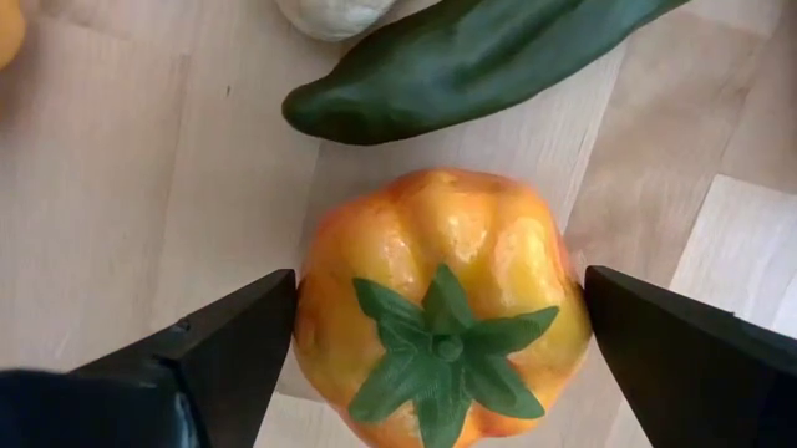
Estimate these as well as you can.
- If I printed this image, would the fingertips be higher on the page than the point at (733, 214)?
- No.
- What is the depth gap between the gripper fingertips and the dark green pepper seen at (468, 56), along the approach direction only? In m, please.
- Ignoring sideways offset, the dark green pepper seen at (468, 56) is ahead of the fingertips along the gripper's pointing direction by 0.025 m.
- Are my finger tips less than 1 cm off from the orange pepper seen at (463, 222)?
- No.
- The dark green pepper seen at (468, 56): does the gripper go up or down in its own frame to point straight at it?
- To aim directly at the dark green pepper seen at (468, 56), the end effector must shift, in its own frame, up.
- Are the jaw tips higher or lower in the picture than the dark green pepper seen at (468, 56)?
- The jaw tips are lower in the picture.
